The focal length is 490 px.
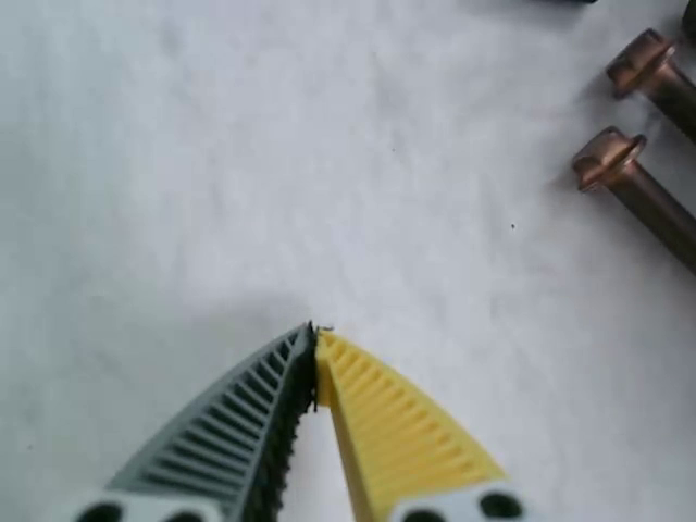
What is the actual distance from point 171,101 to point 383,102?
0.058 m

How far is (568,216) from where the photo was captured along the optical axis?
0.429 ft

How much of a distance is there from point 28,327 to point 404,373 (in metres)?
0.100

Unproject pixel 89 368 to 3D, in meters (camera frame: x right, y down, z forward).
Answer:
(-0.066, 0.029, 0.130)

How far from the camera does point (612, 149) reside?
0.407ft

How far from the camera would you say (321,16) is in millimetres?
136

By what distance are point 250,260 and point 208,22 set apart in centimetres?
6.7

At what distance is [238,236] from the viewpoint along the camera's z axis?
132 millimetres

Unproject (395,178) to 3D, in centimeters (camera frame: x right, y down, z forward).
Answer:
(1.5, -2.1, 13.2)

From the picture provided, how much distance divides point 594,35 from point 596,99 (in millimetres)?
18

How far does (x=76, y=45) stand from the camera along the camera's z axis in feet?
0.449

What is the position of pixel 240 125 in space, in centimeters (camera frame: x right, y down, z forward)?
(-2.7, -3.5, 13.4)

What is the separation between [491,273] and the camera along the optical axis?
0.130m

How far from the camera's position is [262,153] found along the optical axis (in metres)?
0.133

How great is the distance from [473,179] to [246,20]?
7.6cm

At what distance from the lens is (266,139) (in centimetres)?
13.4

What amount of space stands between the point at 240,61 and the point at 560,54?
0.087 m

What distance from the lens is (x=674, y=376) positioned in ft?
0.417
